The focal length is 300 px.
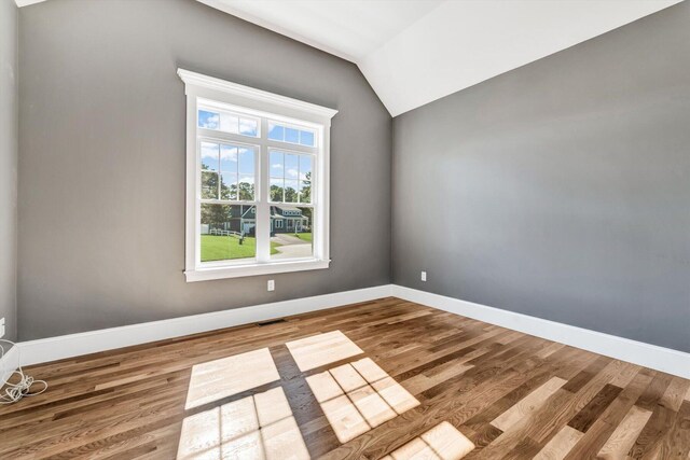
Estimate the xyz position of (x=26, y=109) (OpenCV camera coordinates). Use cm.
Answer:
(-247, -94, 234)

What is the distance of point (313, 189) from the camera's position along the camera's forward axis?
3.99 m

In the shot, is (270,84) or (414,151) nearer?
(270,84)

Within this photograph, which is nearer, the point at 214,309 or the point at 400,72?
the point at 214,309

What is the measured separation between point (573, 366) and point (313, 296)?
105 inches

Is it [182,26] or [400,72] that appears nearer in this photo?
[182,26]

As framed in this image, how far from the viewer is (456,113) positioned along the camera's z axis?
3.82m

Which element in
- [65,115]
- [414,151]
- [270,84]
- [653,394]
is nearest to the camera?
[653,394]

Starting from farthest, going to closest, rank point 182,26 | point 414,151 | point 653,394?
point 414,151, point 182,26, point 653,394

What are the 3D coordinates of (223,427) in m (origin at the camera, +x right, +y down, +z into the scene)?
(-0.67, 1.09, 1.66)

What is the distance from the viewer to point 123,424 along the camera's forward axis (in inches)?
66.3

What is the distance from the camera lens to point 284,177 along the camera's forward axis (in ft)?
12.3

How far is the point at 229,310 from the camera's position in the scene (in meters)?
3.24

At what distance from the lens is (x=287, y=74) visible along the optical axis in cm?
361

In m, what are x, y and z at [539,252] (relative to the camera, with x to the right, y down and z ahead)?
(1.97, 0.23, 3.06)

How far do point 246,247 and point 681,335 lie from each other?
3.91m

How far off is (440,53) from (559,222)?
7.35 feet

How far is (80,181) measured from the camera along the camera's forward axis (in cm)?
253

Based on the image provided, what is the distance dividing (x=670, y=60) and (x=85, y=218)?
488 centimetres

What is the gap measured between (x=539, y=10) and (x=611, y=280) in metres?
2.46

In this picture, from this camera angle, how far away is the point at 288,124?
148 inches

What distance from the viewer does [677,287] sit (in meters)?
2.30

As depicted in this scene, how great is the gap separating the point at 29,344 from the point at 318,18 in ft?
13.0
